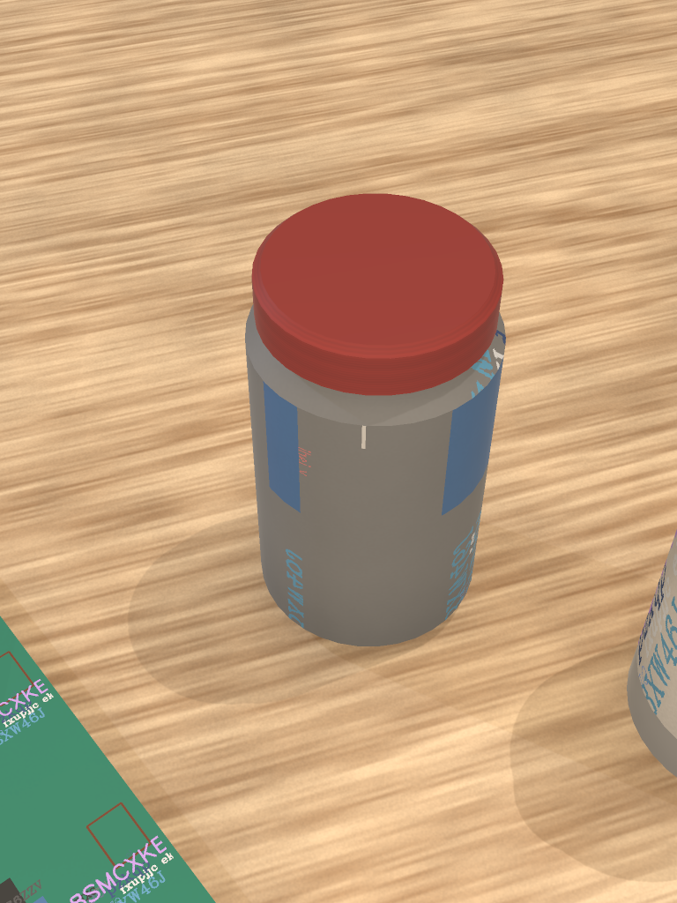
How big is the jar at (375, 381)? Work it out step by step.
Real size ≈ 12.1 cm
Opposite edges: (375, 193), (375, 645)
Size in pixels = 645 - 193 = 452 px
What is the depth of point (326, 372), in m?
0.26
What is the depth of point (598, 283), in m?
0.44
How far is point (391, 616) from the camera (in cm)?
32.2
